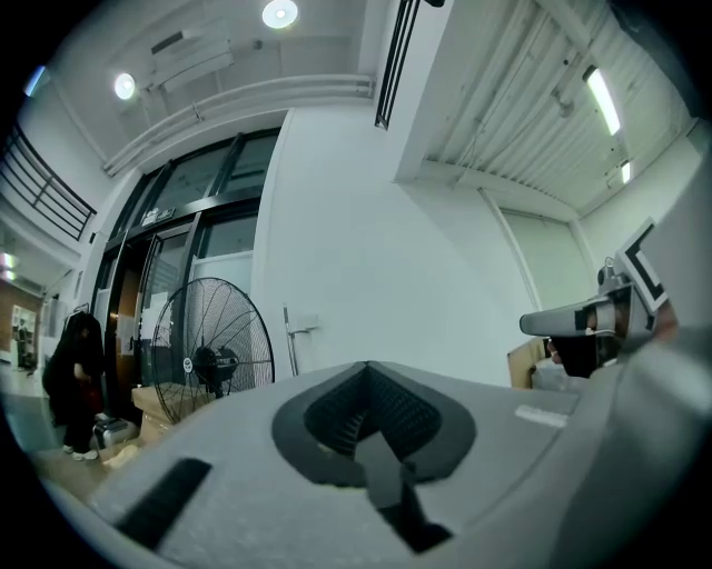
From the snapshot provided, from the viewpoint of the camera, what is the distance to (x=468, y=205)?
145.6 cm

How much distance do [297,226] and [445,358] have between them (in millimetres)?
1335

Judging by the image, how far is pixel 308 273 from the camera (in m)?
1.018

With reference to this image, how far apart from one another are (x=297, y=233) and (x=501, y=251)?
5.880 ft

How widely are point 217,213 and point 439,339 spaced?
2.410m

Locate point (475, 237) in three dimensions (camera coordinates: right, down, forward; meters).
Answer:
(1.040, -0.396, 1.310)

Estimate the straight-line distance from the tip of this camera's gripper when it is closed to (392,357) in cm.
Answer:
90.7

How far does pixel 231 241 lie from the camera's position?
4.766 ft

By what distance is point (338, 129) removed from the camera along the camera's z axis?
1664 millimetres

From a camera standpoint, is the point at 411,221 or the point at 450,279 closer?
the point at 450,279

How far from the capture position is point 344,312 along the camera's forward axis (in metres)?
0.965

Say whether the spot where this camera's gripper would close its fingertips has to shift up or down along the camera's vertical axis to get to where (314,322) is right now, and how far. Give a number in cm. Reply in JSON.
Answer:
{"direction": "down", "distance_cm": 18.6}

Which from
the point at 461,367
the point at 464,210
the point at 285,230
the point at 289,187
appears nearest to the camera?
the point at 461,367

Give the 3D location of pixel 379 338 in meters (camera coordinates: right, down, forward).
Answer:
(0.116, 0.333, 0.939)

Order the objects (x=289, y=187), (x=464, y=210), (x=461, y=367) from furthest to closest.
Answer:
(x=464, y=210) > (x=289, y=187) > (x=461, y=367)

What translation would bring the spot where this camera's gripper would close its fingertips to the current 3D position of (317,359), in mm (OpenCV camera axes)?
(-241, 381, 753)

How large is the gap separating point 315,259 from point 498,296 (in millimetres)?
1450

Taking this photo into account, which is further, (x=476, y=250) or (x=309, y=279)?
(x=476, y=250)

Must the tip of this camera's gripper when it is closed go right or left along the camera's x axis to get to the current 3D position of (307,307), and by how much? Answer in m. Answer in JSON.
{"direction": "left", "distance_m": 0.314}

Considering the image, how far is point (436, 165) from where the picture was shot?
144.9 centimetres

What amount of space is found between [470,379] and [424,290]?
0.686 metres

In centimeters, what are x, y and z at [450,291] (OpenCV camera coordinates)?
(63.2, 7.4, 109.3)

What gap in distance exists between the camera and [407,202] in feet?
4.336

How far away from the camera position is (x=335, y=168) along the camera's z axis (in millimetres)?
1376

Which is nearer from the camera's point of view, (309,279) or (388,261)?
(309,279)

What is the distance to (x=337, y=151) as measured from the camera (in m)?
1.478

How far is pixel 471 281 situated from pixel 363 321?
2.893ft
